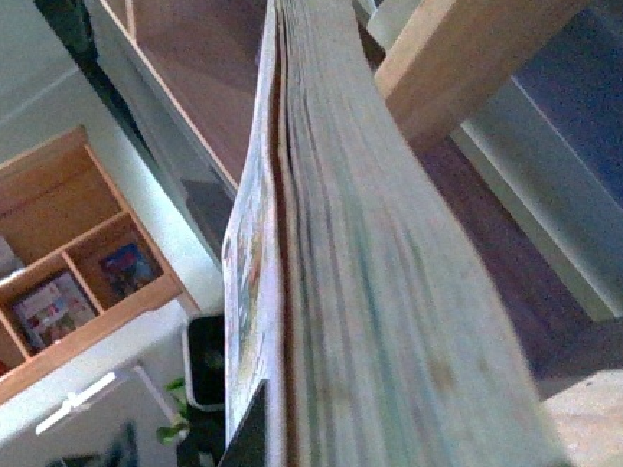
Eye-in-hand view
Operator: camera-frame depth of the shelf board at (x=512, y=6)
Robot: 37.0 cm
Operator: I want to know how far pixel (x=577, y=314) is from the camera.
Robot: 80.4 cm
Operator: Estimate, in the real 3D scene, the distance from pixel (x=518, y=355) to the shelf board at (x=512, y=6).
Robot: 33.9 cm
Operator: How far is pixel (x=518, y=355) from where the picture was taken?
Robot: 8.2 cm
